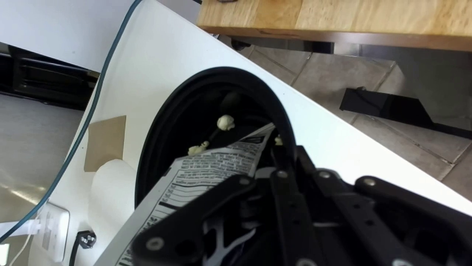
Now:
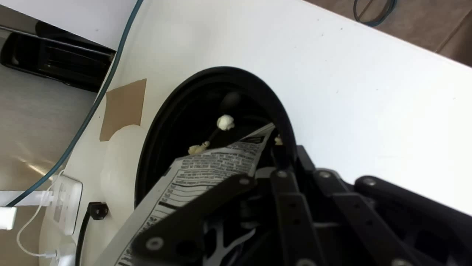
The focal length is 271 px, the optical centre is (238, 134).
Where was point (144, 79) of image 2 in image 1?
[124, 116]
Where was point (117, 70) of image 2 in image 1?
[97, 103]
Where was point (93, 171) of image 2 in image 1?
[80, 200]
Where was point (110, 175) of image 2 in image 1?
[97, 207]
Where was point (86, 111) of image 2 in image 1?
[66, 130]
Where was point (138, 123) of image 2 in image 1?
[120, 157]
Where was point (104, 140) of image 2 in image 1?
[89, 171]
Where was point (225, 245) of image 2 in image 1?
on the gripper
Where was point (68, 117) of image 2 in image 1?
[48, 137]
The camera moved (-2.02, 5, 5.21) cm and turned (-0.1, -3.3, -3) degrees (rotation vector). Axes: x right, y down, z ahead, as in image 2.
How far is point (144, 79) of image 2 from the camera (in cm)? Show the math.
In image 1: (124, 116)
Lens distortion: small
Without the rotation = (124, 116) rotated by (0.1, 3.3, 3) degrees = (143, 111)
Shift in y = 111 - 79 = 32 px
Pixels from centre = 111 - 134 = -23 px
Depth = (focal length * move down - pixels from centre * move ahead) / shift = (271 * 5 - (-23) * 5.21) / 32 = (1355 - (-119.83)) / 32 = 1474.83 / 32 = 46.1 cm
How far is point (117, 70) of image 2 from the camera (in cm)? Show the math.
In image 1: (97, 103)
Lens distortion: small
Without the rotation = (97, 103) rotated by (0.1, 3.3, 3) degrees = (118, 97)
Shift in y = 97 - 70 = 27 px
Pixels from centre = 97 - 134 = -37 px
Depth = (focal length * move down - pixels from centre * move ahead) / shift = (271 * 5 - (-37) * 5.21) / 27 = (1355 - (-192.77)) / 27 = 1547.77 / 27 = 57.3 cm
